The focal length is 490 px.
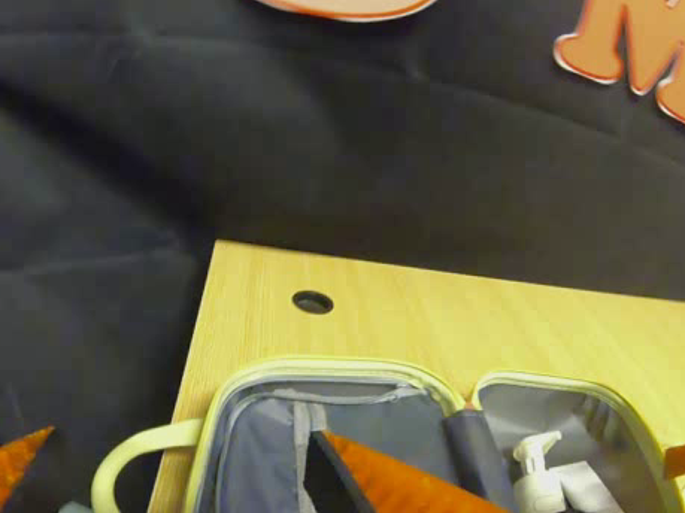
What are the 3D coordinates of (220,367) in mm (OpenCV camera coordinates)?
(-123, 133, 474)

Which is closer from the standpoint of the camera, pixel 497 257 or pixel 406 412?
pixel 406 412

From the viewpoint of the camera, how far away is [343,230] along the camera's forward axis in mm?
725

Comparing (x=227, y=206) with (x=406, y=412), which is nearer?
(x=406, y=412)

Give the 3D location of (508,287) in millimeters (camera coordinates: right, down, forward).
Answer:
(286, 57, 780)

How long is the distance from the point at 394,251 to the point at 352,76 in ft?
1.023

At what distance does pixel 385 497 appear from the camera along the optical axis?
0.119 m

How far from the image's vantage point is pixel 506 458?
452 millimetres

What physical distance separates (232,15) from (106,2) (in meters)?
0.156

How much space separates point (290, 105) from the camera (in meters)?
0.599

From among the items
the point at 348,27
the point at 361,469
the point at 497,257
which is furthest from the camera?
the point at 497,257

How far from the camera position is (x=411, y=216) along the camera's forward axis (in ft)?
2.328

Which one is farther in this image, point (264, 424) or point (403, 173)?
point (403, 173)

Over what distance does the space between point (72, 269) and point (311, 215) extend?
0.374 metres

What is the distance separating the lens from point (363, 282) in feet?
2.294

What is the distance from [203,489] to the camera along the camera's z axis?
29.8cm

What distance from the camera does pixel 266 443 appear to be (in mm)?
371

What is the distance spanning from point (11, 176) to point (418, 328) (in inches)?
23.96

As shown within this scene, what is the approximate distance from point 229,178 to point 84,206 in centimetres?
22.2

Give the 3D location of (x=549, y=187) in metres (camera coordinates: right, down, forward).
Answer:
(0.319, -0.111, 0.666)

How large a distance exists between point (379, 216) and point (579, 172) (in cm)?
32.4

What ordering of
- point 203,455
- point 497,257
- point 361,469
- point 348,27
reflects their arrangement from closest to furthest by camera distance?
1. point 361,469
2. point 203,455
3. point 348,27
4. point 497,257

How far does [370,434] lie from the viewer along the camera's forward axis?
1.324 feet
